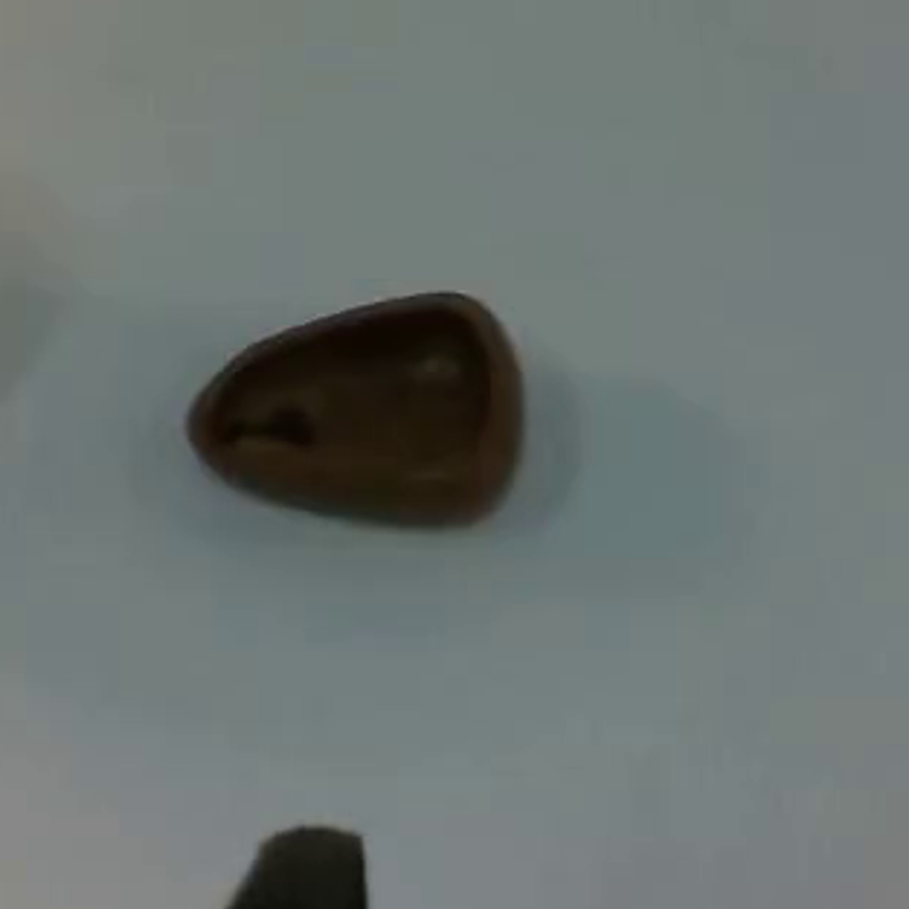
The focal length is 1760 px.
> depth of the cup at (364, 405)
About 51.2 centimeters.
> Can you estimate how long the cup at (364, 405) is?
About 9.5 centimeters.
